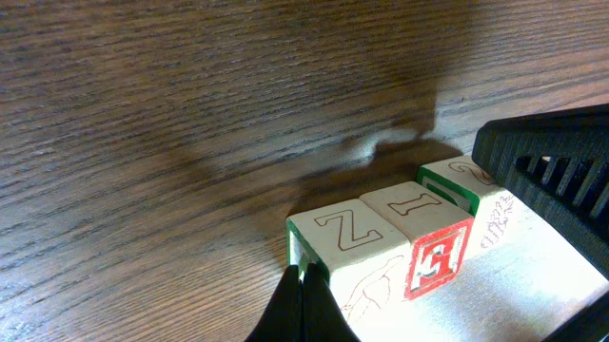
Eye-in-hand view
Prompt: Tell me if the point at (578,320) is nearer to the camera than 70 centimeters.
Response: Yes

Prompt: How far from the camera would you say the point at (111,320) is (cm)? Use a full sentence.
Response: Measured from the camera, the point at (111,320) is 9.5 centimeters away.

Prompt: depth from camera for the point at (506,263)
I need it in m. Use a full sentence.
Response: Seen from the camera, the point at (506,263) lies at a depth of 0.219 meters.

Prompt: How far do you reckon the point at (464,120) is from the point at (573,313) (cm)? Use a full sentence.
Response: From the point at (464,120) to the point at (573,313) it is 40.7 centimeters.

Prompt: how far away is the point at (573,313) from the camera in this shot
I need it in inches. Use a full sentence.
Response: The z-distance from the camera to the point at (573,313) is 14.8 inches.

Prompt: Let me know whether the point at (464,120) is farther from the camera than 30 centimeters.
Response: No

